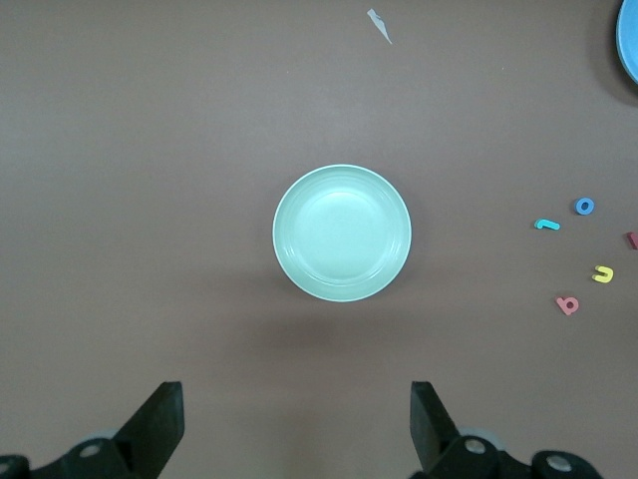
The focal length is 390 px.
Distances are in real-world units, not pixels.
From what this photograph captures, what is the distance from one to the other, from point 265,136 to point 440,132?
250 millimetres

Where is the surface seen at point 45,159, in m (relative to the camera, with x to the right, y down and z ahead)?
(-0.411, -0.126, 0.569)

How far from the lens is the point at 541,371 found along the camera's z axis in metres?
0.599

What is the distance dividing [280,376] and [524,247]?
0.422 meters

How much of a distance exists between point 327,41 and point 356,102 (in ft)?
0.302

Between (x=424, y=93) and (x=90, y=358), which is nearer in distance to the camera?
(x=424, y=93)

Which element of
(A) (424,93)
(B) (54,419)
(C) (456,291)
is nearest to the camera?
(A) (424,93)

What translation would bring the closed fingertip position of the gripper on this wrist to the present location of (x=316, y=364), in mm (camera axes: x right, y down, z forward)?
(2, 127, 441)

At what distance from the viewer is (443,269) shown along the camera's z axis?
1.902 ft

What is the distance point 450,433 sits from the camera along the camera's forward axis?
0.375 feet

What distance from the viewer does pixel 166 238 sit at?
1.910ft

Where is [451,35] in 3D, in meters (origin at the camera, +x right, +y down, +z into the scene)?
(0.179, -0.289, 0.531)

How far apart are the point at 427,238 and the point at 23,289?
0.629 m

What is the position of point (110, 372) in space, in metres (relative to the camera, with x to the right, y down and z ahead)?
(-0.341, 0.207, 0.616)

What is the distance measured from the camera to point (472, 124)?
54.8 centimetres

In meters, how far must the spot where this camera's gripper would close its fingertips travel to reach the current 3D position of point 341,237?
0.416

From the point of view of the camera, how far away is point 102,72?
0.549 m

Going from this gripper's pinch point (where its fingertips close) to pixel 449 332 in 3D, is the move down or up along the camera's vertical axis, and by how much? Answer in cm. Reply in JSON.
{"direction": "down", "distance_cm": 7.5}

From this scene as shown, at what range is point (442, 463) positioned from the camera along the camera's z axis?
0.098 meters

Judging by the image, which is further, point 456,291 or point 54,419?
point 54,419

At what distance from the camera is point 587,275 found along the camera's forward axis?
576 mm

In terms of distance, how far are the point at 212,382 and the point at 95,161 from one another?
0.383 m

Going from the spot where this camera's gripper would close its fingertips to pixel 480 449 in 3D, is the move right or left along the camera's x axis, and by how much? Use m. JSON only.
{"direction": "right", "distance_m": 0.052}

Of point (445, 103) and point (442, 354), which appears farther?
point (442, 354)

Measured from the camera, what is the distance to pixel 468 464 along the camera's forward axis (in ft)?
0.317

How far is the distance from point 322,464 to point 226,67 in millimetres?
633

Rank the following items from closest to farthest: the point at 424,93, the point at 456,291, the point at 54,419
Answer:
the point at 424,93 → the point at 456,291 → the point at 54,419
